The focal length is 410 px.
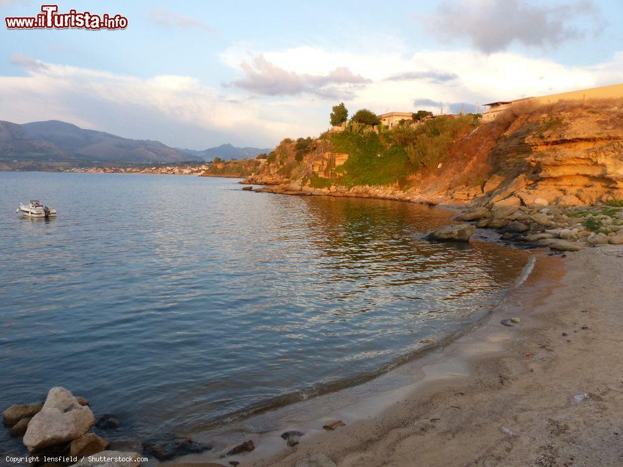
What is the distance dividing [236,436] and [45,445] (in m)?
3.34

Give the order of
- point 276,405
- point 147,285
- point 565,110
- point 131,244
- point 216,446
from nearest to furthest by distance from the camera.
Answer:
1. point 216,446
2. point 276,405
3. point 147,285
4. point 131,244
5. point 565,110

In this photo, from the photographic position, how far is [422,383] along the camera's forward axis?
9.81 m

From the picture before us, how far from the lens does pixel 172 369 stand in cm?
1077

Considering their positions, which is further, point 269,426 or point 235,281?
point 235,281

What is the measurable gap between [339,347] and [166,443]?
5.80 meters

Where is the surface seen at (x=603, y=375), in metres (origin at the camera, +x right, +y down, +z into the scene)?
(6.60, 3.21, 9.19)

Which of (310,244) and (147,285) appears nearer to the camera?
(147,285)

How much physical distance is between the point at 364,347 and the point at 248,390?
399cm

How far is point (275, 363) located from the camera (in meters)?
11.1

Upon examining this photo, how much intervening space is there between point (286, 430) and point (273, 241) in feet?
77.1

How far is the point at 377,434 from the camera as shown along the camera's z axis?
7621mm

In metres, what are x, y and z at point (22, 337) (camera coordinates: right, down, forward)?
(-8.89, 3.19, 12.54)

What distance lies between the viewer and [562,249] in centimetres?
2534

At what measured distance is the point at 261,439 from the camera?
7801mm

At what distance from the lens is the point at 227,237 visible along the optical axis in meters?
32.8

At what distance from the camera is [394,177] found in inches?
3009

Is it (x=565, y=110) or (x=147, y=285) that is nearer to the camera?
(x=147, y=285)

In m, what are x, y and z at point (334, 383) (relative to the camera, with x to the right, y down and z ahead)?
(0.58, 3.72, 10.12)

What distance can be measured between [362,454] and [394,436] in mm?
808

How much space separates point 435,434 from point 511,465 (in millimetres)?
1418

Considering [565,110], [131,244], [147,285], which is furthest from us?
[565,110]

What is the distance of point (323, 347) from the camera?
481 inches
